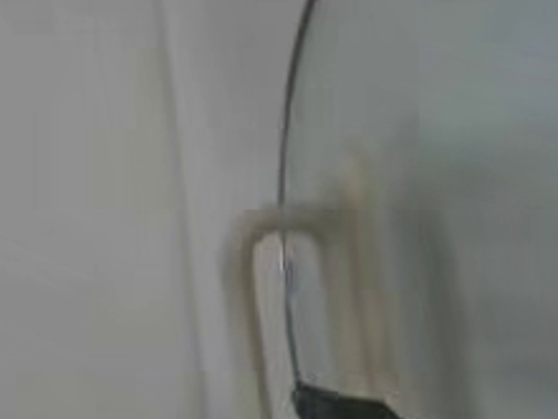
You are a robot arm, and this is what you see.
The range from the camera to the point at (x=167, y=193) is 660 millimeters.
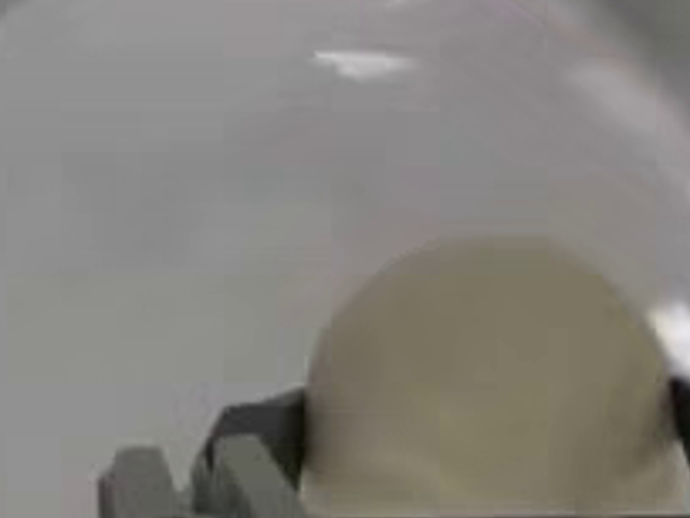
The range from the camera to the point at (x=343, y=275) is 373 millimeters.
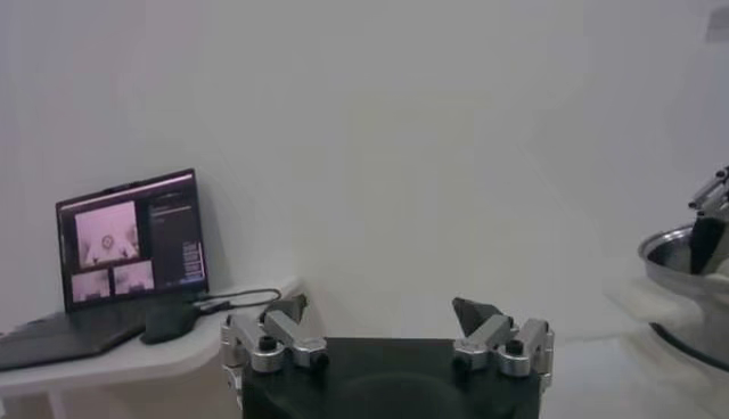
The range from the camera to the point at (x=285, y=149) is 755 millimeters.
